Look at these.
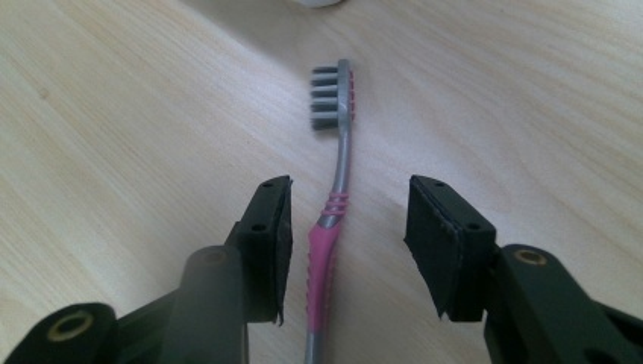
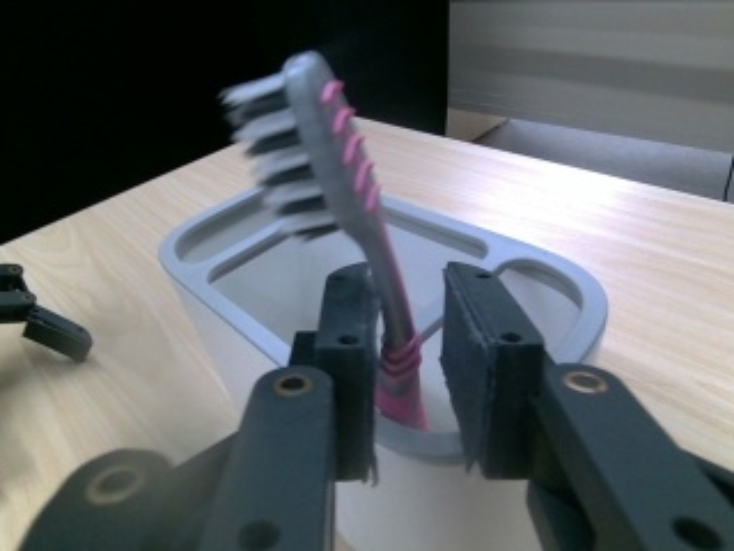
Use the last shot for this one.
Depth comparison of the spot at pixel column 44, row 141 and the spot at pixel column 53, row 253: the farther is the spot at pixel column 44, row 141.
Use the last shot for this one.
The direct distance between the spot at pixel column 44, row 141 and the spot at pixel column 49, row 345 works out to 864 millimetres.
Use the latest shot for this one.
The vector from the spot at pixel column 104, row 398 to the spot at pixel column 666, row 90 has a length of 1420 millimetres.
